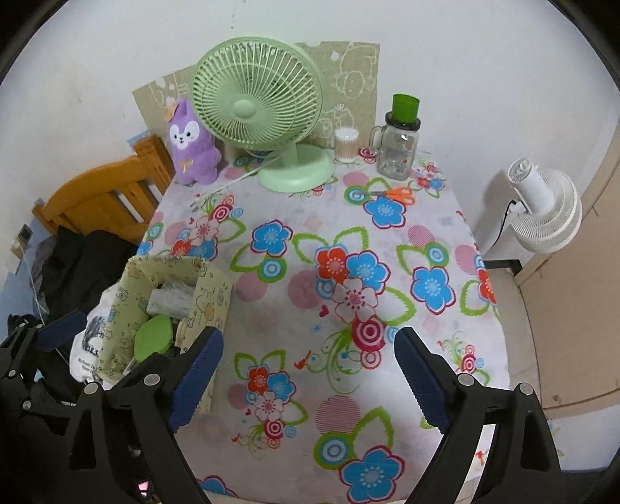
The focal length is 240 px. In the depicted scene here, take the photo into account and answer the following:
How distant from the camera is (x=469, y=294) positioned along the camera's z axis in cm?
33.1

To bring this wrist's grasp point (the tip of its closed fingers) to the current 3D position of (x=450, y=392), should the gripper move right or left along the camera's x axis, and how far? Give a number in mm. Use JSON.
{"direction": "right", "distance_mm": 49}

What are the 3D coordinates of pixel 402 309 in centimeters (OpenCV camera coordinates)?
(14.1, 6.5, 33.4)

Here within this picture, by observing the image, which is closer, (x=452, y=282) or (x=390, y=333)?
(x=390, y=333)

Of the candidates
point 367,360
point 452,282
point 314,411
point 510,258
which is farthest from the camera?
point 510,258

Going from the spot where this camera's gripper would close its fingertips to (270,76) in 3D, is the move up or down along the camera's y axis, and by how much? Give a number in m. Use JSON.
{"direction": "up", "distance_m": 0.285}

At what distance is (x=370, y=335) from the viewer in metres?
0.319

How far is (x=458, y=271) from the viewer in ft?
1.166

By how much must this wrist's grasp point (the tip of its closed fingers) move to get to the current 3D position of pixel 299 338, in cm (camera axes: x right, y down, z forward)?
(-1.4, 6.6, 19.7)

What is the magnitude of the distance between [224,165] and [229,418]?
57.8 centimetres

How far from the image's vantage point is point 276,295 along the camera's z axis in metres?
0.364

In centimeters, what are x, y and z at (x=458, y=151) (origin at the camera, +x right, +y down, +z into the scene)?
(44.0, -33.3, 53.6)

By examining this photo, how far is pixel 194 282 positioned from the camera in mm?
337

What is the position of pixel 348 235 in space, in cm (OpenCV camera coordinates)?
(7.0, -5.2, 41.1)

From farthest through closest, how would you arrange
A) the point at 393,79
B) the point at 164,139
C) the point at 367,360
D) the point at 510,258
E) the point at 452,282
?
the point at 510,258
the point at 164,139
the point at 393,79
the point at 452,282
the point at 367,360

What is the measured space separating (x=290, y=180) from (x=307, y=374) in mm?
373

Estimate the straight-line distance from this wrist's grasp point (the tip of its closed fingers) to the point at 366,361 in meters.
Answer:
0.210

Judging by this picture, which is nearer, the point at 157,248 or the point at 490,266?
the point at 157,248

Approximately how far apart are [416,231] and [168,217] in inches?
21.10

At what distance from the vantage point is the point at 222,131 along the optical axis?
0.336 m

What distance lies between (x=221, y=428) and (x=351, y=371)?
0.662 feet

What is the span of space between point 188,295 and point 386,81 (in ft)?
1.927

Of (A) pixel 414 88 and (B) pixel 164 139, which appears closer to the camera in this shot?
(A) pixel 414 88

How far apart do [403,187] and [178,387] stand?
1.708 ft

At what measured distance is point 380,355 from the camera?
0.302 m

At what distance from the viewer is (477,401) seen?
5.5cm

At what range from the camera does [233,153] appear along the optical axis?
0.579m
